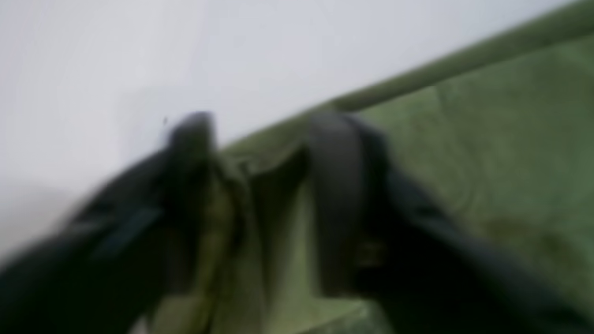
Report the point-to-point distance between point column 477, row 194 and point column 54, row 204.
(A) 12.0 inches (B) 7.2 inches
B
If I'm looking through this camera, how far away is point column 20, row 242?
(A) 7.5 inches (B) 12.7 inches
A
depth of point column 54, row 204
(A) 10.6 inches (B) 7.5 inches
B
